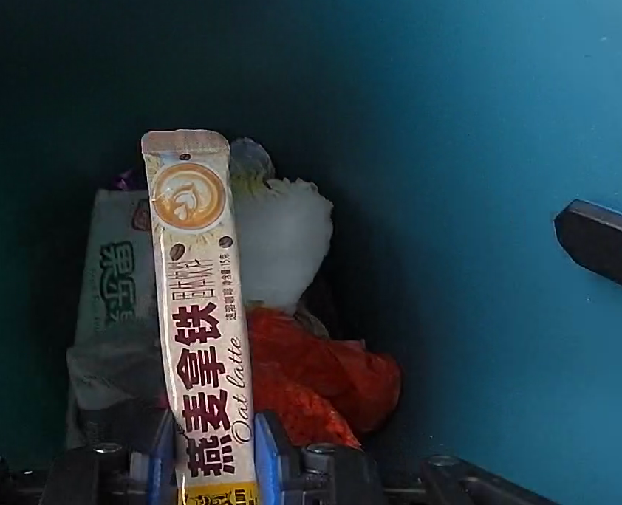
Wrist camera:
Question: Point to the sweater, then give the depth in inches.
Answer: The camera can't see the sweater from here.

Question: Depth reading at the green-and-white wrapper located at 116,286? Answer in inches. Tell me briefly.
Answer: Roughly 12.1 inches from the viewpoint.

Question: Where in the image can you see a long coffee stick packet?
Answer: 201,315

